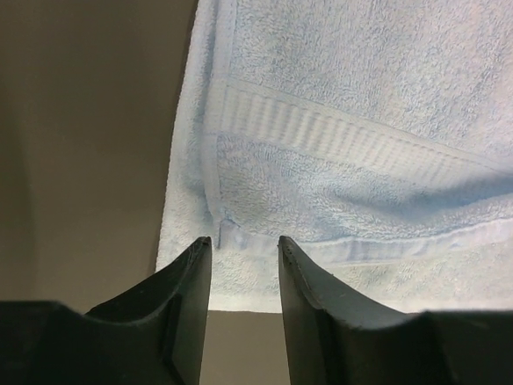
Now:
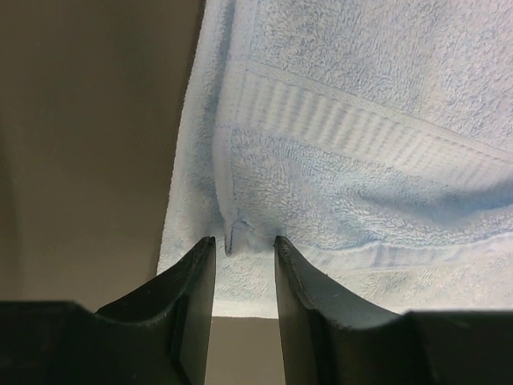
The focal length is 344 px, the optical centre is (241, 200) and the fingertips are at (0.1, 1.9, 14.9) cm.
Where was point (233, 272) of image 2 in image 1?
[225, 267]
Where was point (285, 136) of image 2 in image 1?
[265, 141]
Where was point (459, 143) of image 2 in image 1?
[420, 145]
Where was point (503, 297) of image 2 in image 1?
[482, 291]
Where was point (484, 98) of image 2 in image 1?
[437, 104]
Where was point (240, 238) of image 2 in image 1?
[228, 235]
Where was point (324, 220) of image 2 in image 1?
[301, 215]
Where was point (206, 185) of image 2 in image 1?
[198, 187]
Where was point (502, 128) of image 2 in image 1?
[457, 131]
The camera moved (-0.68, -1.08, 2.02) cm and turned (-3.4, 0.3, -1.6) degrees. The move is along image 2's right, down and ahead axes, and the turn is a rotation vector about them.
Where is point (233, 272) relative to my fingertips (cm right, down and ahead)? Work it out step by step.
In image 1: (225, 267)
Lens distortion: small
Without the rotation = (225, 267) rotated by (3.4, -0.3, 1.6) degrees = (222, 246)
Shift in y = 246 - 272 = -26 px
Pixels from centre = 246 - 200 = 46 px
Depth = (focal length · move down - pixels from centre · move ahead) / shift = (344 · (-1.08) - 46 · 2.02) / (-26) = (-371.52 - 92.92) / (-26) = -464.44 / (-26) = 17.9 cm
Right of the camera = (x - centre x) · depth / focal length = (233 - 241) · 17.9 / 344 = -0.4 cm
Down from the camera = (y - centre y) · depth / focal length = (272 - 200) · 17.9 / 344 = 3.7 cm
Offset = (right, down, depth) - fingertips = (-0.4, 3.7, 17.9) - (0.1, 1.9, 14.9) = (-0.5, 1.8, 3.0) cm
Would the fingertips close on that exact spot? no
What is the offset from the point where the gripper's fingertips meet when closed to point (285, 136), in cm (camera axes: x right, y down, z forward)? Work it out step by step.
In image 1: (265, 141)
Lens distortion: small
Without the rotation = (265, 141) rotated by (3.4, -0.3, 1.6) degrees = (265, 120)
Shift in x = 265 - 285 = -20 px
Pixels from centre = 265 - 241 = 24 px
Depth = (focal length · move right - pixels from centre · move ahead) / shift = (344 · (-0.68) - 24 · 2.02) / (-20) = (-233.92 - 48.48) / (-20) = -282.4 / (-20) = 14.1 cm
Right of the camera = (x - centre x) · depth / focal length = (285 - 241) · 14.1 / 344 = 1.8 cm
Down from the camera = (y - centre y) · depth / focal length = (136 - 200) · 14.1 / 344 = -2.6 cm
Offset = (right, down, depth) - fingertips = (1.8, -2.6, 14.1) - (0.1, 1.9, 14.9) = (1.7, -4.5, -0.8) cm
Would the fingertips close on that exact spot? no
